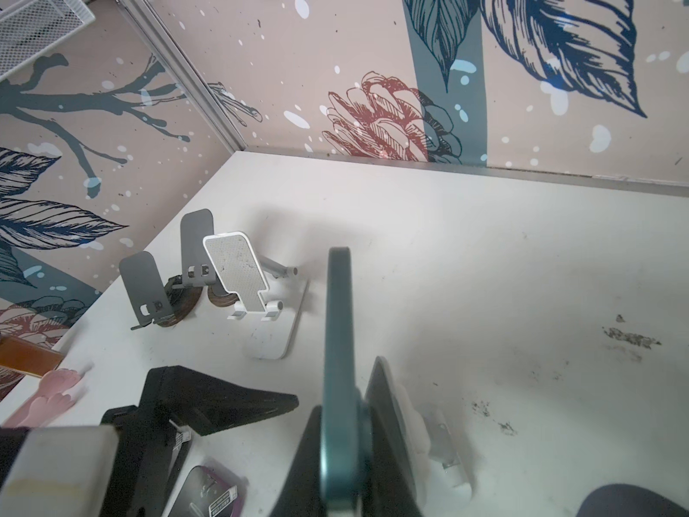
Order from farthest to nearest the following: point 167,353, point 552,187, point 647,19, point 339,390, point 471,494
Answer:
point 167,353 > point 552,187 > point 647,19 > point 471,494 > point 339,390

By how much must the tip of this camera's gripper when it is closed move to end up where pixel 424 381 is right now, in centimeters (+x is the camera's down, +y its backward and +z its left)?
(5.3, -16.7, -7.2)

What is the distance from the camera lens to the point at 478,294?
286 mm

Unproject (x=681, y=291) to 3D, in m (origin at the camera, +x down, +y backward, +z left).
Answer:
(0.024, -0.223, -0.260)

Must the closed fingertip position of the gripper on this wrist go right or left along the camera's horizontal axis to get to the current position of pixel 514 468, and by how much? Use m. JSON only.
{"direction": "right", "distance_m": 0.120}

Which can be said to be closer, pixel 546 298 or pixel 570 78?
pixel 546 298

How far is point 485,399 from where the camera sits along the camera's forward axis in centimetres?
23.7

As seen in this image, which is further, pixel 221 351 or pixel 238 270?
pixel 221 351

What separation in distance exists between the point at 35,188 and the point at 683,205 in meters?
0.93

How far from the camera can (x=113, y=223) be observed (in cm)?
64.3

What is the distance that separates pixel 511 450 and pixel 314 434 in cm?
20.7

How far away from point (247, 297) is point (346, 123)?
0.33m

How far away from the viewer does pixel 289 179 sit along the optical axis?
0.56 meters

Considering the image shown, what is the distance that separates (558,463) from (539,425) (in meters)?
0.02

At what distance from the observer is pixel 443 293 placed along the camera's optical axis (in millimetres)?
302

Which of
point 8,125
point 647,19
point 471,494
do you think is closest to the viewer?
point 471,494

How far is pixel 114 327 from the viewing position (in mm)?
517

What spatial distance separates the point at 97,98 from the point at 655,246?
87.2 cm

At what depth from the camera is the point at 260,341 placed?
0.36 m

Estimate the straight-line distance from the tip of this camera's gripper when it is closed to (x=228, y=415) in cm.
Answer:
13.8

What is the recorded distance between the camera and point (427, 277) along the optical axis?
1.048 feet

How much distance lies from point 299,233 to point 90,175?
49.0 cm

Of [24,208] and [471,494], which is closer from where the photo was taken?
[471,494]

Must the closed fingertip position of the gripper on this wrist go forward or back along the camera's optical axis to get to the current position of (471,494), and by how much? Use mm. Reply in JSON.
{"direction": "forward", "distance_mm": 110}

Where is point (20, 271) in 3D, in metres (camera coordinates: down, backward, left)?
(0.023, -0.556, 0.623)

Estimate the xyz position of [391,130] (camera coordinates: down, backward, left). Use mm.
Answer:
(-189, -457, -74)

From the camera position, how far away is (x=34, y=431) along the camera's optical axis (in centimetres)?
8.7
